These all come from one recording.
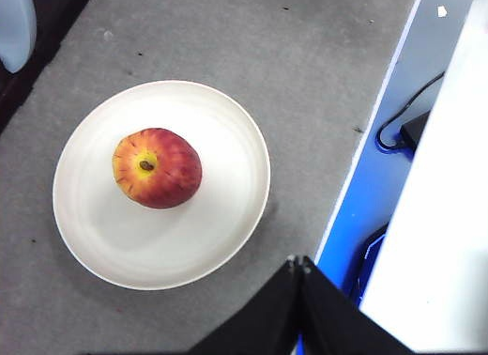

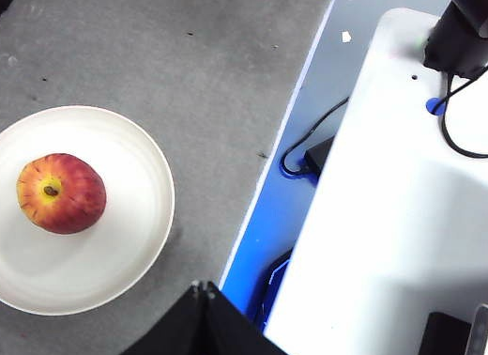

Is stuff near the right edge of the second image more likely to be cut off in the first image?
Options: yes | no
yes
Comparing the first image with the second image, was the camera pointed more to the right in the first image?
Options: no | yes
no
